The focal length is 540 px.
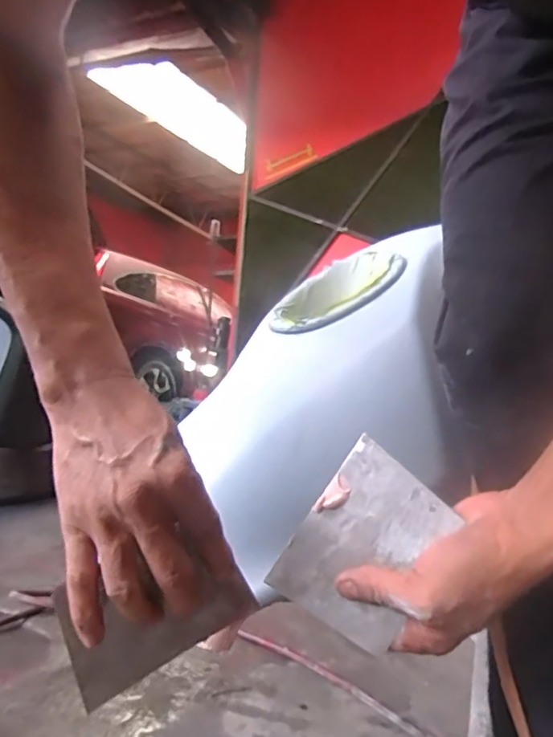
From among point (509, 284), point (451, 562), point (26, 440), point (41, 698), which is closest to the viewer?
point (451, 562)

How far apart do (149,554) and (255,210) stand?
2734 mm

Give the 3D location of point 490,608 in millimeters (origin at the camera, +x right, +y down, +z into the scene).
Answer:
(119, 134, 298)

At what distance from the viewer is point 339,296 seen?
2.113 feet

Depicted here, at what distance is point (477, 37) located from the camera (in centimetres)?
42.9

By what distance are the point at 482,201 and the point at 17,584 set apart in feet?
4.016

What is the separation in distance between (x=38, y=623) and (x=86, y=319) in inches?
33.69

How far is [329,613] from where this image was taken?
355mm

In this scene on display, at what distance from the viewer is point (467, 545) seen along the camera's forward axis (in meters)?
0.307

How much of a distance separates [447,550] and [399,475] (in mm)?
66

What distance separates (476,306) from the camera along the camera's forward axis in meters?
0.366

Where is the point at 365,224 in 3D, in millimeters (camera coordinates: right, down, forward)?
(438, -711, 2649)

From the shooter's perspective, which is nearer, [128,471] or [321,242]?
[128,471]

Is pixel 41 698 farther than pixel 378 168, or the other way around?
pixel 378 168

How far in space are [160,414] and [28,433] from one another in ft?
5.070

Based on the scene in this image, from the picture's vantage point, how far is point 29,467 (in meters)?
1.720

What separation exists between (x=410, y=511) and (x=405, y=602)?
64 mm

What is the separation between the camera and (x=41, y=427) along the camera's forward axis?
5.724 feet

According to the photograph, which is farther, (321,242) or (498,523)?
(321,242)

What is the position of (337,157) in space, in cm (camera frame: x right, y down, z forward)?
(31.2, -107.1, 272.9)

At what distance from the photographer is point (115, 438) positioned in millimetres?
323

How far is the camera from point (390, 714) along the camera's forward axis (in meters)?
0.765

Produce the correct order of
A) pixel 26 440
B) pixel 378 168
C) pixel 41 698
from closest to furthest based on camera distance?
pixel 41 698 < pixel 26 440 < pixel 378 168
